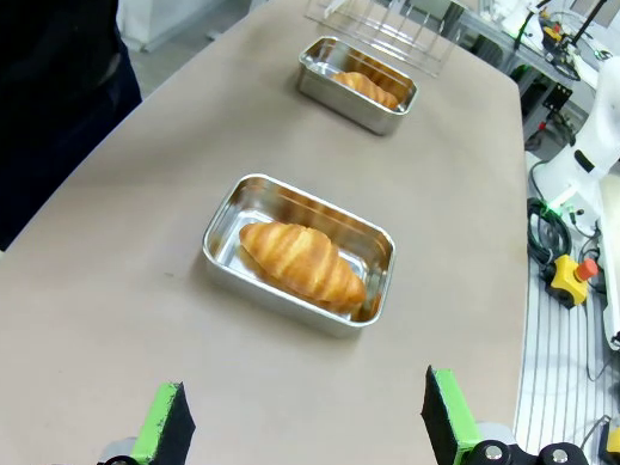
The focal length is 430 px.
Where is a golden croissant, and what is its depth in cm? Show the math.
Position in the image: (295, 254)
Opposite edges: (241, 229), (365, 291)
Apparent size = sqrt((365 - 241)^2 + (291 - 229)^2) = 139 px
True size: about 14.9 cm
Depth = focal length * true size / apparent size = 430 * 14.9 / 139 = 46.1 cm
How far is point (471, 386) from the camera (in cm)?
46.6
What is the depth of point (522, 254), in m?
0.614
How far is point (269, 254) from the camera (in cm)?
44.2
